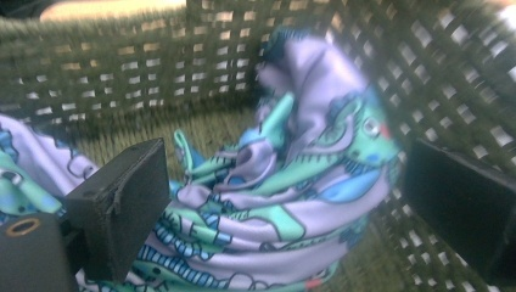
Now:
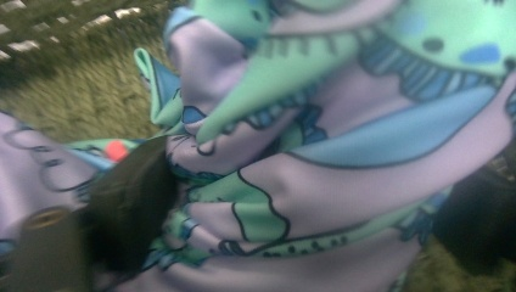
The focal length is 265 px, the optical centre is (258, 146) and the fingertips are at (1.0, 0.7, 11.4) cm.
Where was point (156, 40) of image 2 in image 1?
[174, 124]
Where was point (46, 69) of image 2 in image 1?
[91, 135]
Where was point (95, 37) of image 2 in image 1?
[130, 116]
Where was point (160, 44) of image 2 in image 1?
[176, 126]
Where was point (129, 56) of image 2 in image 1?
[153, 132]
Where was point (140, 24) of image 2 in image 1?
[164, 112]
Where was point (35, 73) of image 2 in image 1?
[82, 137]
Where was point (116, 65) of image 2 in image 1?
[143, 137]
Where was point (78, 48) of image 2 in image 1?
[117, 122]
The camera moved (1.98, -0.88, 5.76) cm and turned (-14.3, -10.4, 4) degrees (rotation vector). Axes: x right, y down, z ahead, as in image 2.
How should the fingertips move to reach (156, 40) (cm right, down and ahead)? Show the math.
Match in image 1: (174, 124)
Lens distortion: small
With the camera's turn undone = (174, 124) rotated by (14.3, 10.4, -4) degrees = (218, 61)
Parallax in x = 218 - 156 = 62 px
Pixels from centre = 218 - 258 = -40 px
Depth = (focal length · move right - pixels from centre · move ahead) / parallax = (265 · 1.98 - (-40) · 5.76) / 62 = (524.7 - (-230.4)) / 62 = 755.1 / 62 = 12.2 cm
Right of the camera = (x - centre x) · depth / focal length = (156 - 258) · 12.2 / 265 = -4.7 cm
Down from the camera = (y - centre y) · depth / focal length = (40 - 146) · 12.2 / 265 = -4.9 cm
From the fingertips = (right, down, depth) - fingertips = (-4.7, -4.9, 12.2) - (1.0, 0.7, 11.4) = (-5.7, -5.6, 0.8) cm
Between the fingers? no
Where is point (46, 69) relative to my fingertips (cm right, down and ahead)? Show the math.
Match in image 1: (91, 135)
Lens distortion: small
With the camera's turn undone = (91, 135) rotated by (14.3, 10.4, -4) degrees = (145, 80)
Parallax in x = 145 - 46 = 99 px
Pixels from centre = 145 - 258 = -113 px
Depth = (focal length · move right - pixels from centre · move ahead) / parallax = (265 · 1.98 - (-113) · 5.76) / 99 = (524.7 - (-650.88)) / 99 = 1175.58 / 99 = 11.9 cm
Right of the camera = (x - centre x) · depth / focal length = (46 - 258) · 11.9 / 265 = -9.5 cm
Down from the camera = (y - centre y) · depth / focal length = (69 - 146) · 11.9 / 265 = -3.5 cm
From the fingertips = (right, down, depth) - fingertips = (-9.5, -3.5, 11.9) - (1.0, 0.7, 11.4) = (-10.5, -4.2, 0.5) cm
Between the fingers? no
